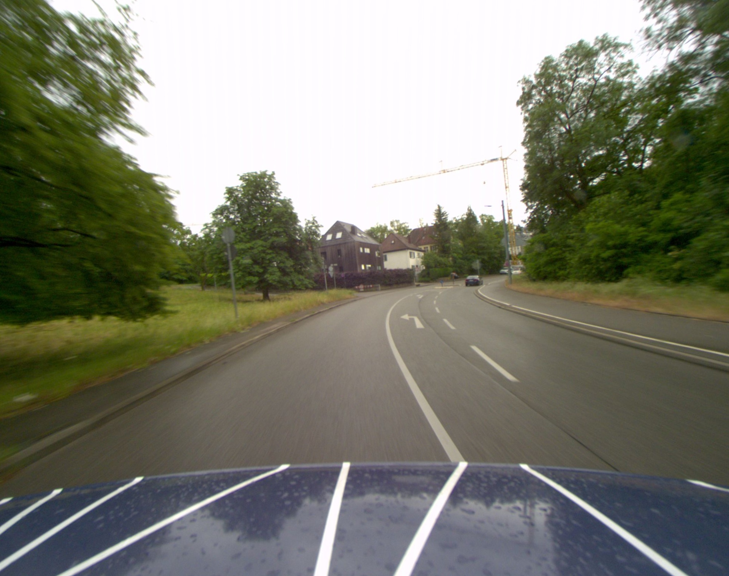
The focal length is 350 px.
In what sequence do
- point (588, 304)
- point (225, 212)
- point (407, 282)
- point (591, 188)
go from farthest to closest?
point (407, 282) > point (591, 188) > point (225, 212) > point (588, 304)

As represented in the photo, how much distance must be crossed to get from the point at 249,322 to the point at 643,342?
11.8 m

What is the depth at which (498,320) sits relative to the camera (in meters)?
14.0

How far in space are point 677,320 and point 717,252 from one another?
189 inches

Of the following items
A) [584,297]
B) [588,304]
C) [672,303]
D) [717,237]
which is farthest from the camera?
[584,297]

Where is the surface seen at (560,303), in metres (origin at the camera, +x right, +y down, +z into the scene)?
(9.44, 0.76, 17.32)

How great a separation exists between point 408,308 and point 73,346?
1543 centimetres

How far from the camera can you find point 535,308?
1667 centimetres

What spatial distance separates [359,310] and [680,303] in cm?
1360

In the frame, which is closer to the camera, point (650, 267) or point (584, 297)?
point (584, 297)

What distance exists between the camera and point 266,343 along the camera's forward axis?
32.9 ft

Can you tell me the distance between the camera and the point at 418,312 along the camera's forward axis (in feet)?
58.6

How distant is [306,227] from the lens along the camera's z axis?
36.4m

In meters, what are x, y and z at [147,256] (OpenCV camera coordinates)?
(-4.75, -0.69, 7.30)

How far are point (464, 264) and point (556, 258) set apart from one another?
4679cm

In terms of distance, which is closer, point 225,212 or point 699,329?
point 699,329

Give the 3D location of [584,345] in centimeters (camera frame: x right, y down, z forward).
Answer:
(529, 140, 868)

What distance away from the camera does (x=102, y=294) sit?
893 centimetres

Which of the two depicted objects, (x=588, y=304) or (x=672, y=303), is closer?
(x=672, y=303)

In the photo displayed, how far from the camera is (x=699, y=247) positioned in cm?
1330

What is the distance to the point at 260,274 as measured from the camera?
32223 mm

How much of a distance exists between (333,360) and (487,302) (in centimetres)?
1799

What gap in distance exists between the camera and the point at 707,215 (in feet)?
47.8
